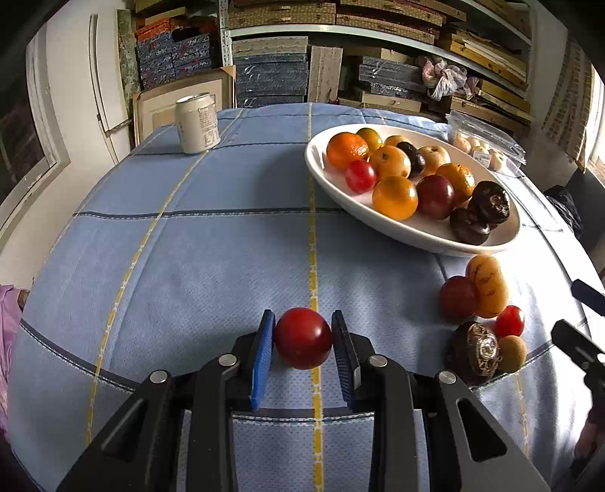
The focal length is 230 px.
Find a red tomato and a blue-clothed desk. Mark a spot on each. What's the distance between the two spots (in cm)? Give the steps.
Red tomato: at (302, 337), depth ≈ 10.6 cm
Blue-clothed desk: at (212, 265), depth ≈ 16.9 cm
Gap across the image ≈ 7.7 cm
Depth gap = 16.9 − 10.6 = 6.3 cm
Distance = √(gap across the image² + depth gap²) = √(7.7² + 6.3²) = 9.9 cm
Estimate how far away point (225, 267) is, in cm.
16.8
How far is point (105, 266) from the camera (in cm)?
16.2
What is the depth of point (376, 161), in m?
0.211
